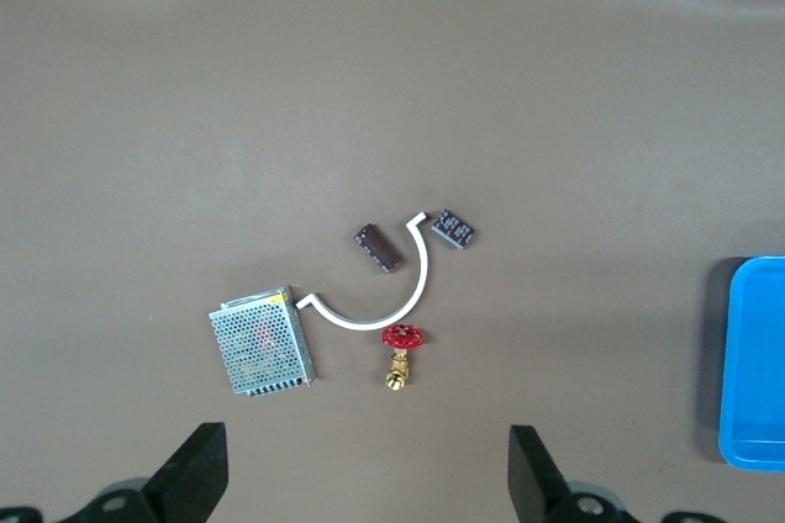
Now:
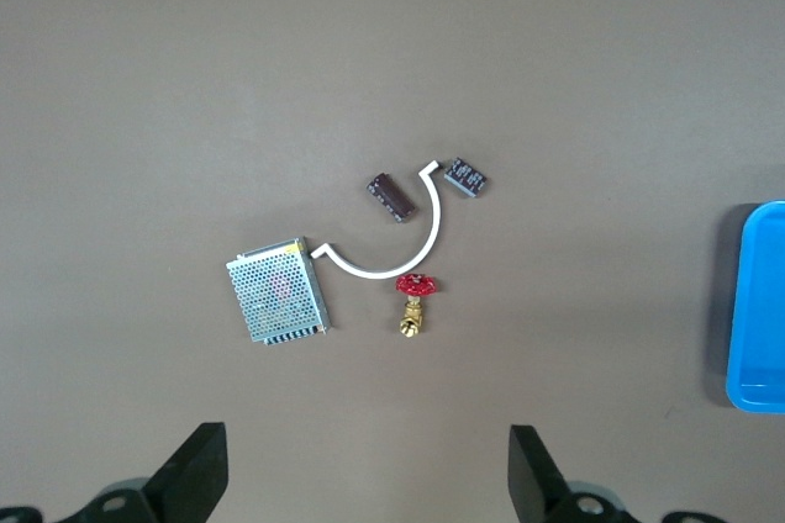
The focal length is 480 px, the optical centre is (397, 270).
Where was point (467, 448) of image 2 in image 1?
[455, 504]
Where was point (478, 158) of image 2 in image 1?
[465, 210]
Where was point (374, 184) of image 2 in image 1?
[361, 235]
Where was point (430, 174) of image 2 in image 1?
[417, 225]
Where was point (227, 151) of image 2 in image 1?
[213, 199]
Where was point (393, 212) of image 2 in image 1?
[379, 263]
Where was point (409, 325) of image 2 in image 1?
[395, 377]
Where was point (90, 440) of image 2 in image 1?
[61, 496]
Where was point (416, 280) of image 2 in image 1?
[403, 332]
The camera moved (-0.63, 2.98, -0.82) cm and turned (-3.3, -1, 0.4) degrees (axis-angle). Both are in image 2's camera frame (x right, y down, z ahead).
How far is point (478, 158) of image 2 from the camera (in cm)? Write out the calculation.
In image 1: (465, 210)
Lens distortion: small
Corrected for the turn = (465, 210) rotated by (3.3, 1, -0.4) degrees = (474, 181)
Disparity in y = 181 − 158 = 23 px
Pixels from centre = 181 − 270 = -89 px
Depth = (focal length × move down − pixels from centre × move ahead) / disparity = (480 × 2.98 − (-89) × (-0.82)) / 23 = (1430.4 − 72.98) / 23 = 1357.42 / 23 = 59.0 cm
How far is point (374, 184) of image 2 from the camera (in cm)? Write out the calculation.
In image 1: (361, 235)
Lens distortion: small
Corrected for the turn = (361, 235) rotated by (3.3, 1, -0.4) degrees = (369, 207)
Disparity in y = 207 − 184 = 23 px
Pixels from centre = 207 − 270 = -63 px
Depth = (focal length × move down − pixels from centre × move ahead) / disparity = (480 × 2.98 − (-63) × (-0.82)) / 23 = (1430.4 − 51.66) / 23 = 1378.74 / 23 = 59.9 cm
